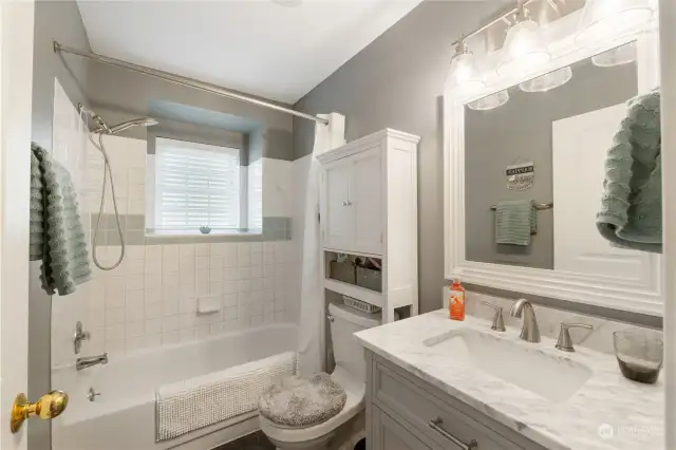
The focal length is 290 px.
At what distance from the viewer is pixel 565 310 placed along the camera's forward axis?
1008mm

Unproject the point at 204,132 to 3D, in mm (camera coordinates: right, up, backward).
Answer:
(-1220, 844, -2689)

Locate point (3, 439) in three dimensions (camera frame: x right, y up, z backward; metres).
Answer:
(-0.51, -0.33, -0.45)

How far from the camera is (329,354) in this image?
1.98m

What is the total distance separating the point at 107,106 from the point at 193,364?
6.45 feet

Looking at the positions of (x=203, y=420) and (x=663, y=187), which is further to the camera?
(x=203, y=420)

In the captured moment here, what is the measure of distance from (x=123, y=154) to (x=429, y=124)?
2.06 metres

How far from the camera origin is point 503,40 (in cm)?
120

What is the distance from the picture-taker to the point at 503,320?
3.70 ft

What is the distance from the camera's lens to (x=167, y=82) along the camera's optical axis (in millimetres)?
2230

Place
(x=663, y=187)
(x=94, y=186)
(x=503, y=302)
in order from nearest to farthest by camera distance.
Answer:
(x=663, y=187) → (x=503, y=302) → (x=94, y=186)

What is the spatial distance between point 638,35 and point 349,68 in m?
1.50

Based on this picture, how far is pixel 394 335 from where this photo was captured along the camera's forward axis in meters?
1.07

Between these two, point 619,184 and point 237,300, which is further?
point 237,300

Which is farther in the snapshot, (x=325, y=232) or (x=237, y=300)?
(x=237, y=300)

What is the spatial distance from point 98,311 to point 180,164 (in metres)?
1.28

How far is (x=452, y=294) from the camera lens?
4.10 ft

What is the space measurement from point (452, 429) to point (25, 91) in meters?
1.18

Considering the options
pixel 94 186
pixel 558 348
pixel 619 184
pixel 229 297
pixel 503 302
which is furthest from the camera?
pixel 229 297

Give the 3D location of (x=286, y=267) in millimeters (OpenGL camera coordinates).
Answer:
(-471, -394, -2709)

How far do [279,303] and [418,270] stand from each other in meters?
1.57

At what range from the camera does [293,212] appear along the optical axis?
2748 millimetres

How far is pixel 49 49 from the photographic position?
3.91 ft
